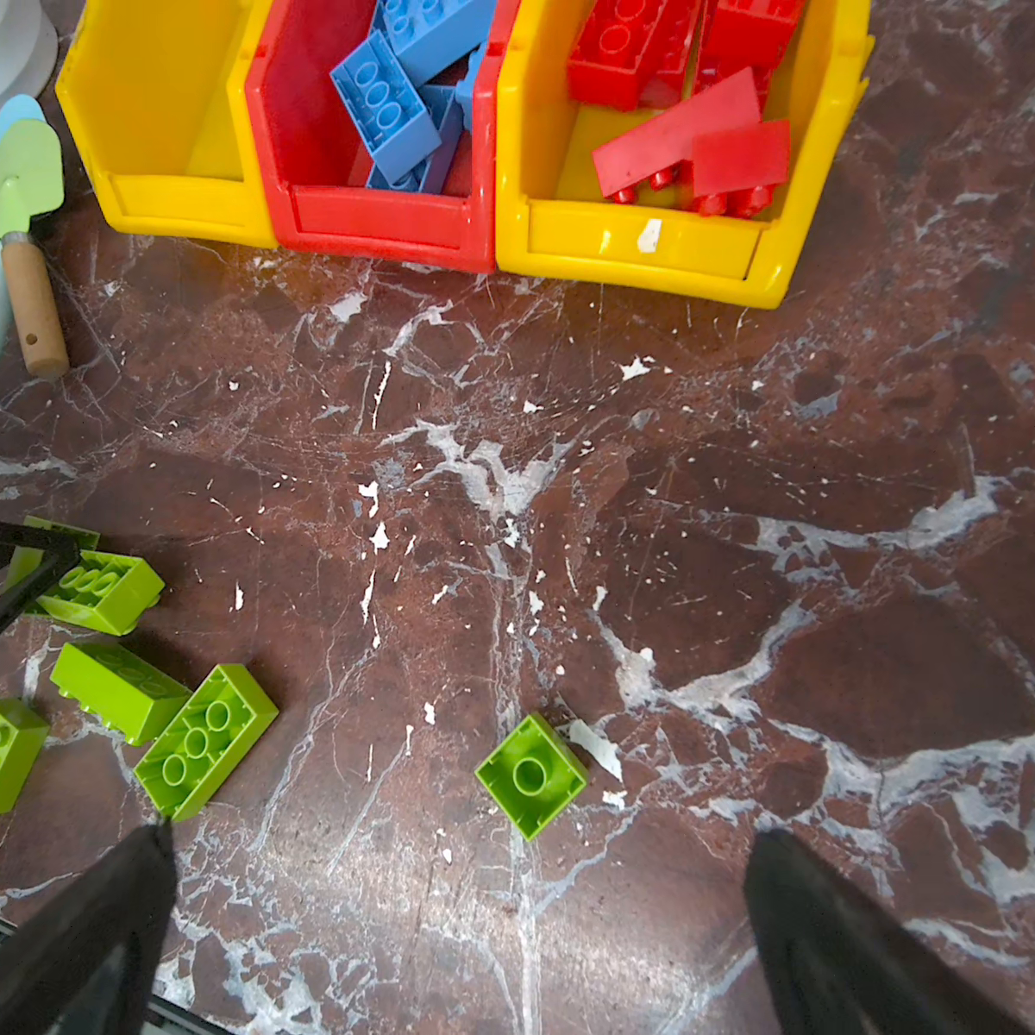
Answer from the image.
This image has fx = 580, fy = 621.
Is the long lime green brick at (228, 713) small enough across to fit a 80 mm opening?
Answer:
Yes.
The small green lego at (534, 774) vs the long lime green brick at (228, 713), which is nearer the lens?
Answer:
The small green lego.
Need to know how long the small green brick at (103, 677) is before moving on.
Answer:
Roughly 66 mm.
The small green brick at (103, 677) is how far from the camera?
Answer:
Roughly 283 mm.
